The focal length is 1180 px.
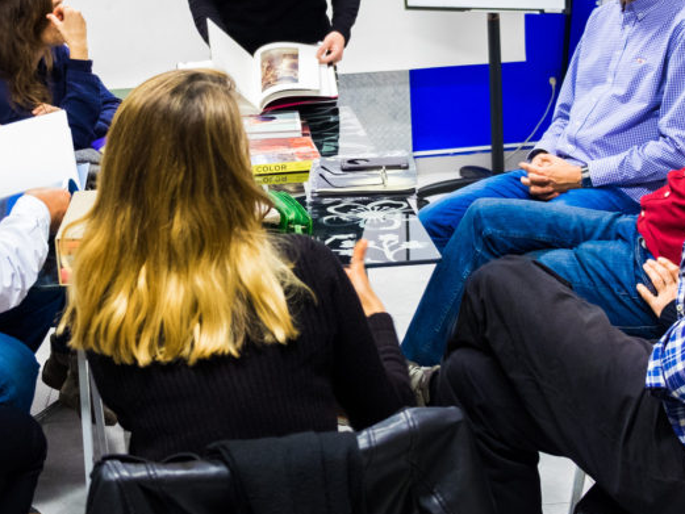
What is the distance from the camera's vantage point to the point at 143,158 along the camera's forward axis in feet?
5.35

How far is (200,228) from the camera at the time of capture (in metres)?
1.63

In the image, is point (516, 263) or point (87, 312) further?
point (516, 263)

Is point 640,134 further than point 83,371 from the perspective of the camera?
Yes

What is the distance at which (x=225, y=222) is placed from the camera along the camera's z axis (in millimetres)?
1647

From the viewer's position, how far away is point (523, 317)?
6.48 ft

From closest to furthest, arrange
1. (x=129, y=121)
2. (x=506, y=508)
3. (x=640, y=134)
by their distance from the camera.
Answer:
(x=129, y=121) < (x=506, y=508) < (x=640, y=134)

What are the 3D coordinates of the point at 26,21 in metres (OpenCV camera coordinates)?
(-0.79, -0.59, 2.89)

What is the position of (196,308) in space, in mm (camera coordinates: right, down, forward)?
(-198, 69, 1599)

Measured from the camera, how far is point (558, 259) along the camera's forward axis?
103 inches

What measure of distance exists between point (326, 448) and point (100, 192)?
1.75 ft

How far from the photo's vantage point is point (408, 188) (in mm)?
2635

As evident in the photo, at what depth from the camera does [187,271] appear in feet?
5.32

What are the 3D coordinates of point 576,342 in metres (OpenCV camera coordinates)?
(0.37, 0.14, 1.90)

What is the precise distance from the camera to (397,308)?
395cm

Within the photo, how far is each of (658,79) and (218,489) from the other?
6.75 ft

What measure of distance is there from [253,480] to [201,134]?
50cm

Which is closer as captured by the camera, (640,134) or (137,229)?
(137,229)

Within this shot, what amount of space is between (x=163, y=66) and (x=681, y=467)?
3745mm

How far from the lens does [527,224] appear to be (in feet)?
9.27

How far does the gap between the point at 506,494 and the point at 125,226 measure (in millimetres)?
832

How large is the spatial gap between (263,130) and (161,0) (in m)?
2.46

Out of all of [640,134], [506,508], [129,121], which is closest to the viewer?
[129,121]
